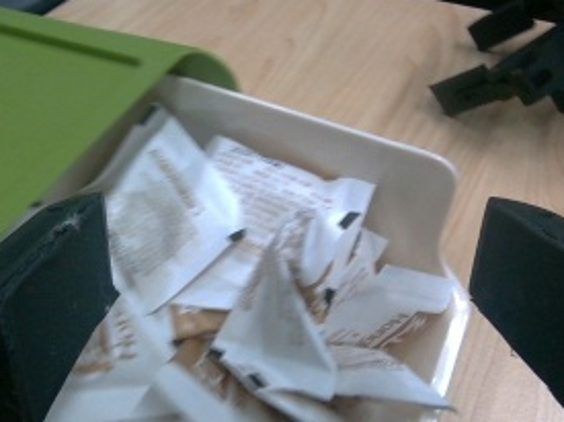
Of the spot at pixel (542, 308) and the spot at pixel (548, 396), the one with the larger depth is the spot at pixel (548, 396).
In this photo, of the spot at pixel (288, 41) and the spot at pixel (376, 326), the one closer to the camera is the spot at pixel (376, 326).
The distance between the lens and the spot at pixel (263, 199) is 15.5cm.
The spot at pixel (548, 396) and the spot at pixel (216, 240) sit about 16.4cm from each other.
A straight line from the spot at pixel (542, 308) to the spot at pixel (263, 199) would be 9.3cm long.
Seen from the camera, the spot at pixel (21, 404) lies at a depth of 6.4cm.
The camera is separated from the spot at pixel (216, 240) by 15.1cm.
